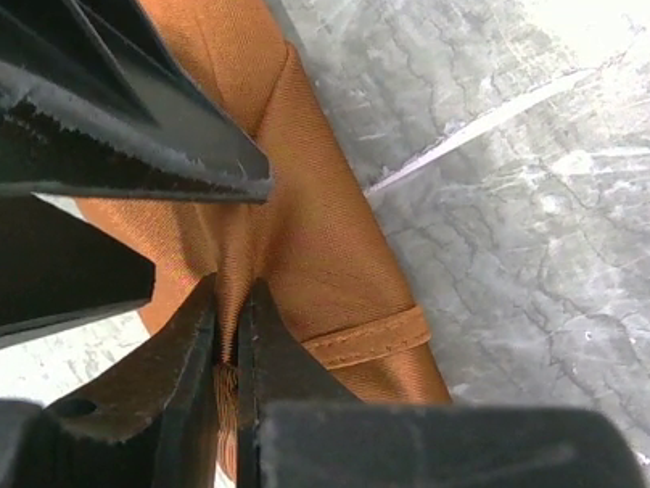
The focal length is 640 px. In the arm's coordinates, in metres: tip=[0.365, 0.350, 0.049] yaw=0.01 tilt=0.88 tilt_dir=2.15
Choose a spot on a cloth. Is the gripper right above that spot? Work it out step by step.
Cloth: at (316, 242)
Spot straight below the gripper: (246, 286)
Gap right in the picture ≈ 0.010 m
Gap up in the picture ≈ 0.010 m
Picture right, in the arm's axes = (cos(yaw), sin(yaw)) = (cos(0.01), sin(0.01)) = (1.000, 0.010)
Picture up, in the arm's axes = (-sin(yaw), cos(yaw)) = (-0.010, 1.000)
Move = gap right × picture right + gap up × picture up = 0.010 × (1.000, 0.010) + 0.010 × (-0.010, 1.000) = (0.010, 0.010) m
Target = tip + move = (0.365, 0.350) + (0.010, 0.010) = (0.375, 0.360) m
Length of the move = √(0.010² + 0.010²) = 0.014 m
Lined up (within 0.02 m)? 0.014 < 0.02, so yes
